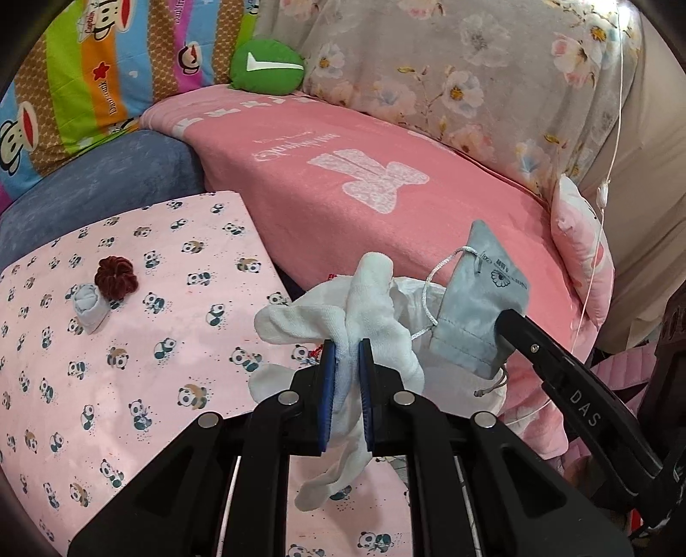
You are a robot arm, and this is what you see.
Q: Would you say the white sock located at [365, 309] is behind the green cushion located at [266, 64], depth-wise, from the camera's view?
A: Nope.
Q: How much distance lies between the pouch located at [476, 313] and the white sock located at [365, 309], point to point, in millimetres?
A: 74 millimetres.
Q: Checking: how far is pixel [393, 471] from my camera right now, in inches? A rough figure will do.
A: 9 inches.
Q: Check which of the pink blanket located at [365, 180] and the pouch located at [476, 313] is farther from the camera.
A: The pink blanket.
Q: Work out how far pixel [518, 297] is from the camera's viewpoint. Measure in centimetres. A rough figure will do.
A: 14 centimetres.
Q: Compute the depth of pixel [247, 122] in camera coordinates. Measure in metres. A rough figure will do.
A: 0.61 metres.
